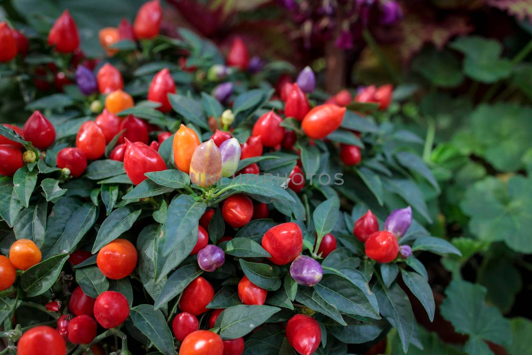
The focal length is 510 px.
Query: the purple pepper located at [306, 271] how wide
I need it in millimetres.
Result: about 16 millimetres
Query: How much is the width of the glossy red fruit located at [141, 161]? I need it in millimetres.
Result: about 20 millimetres
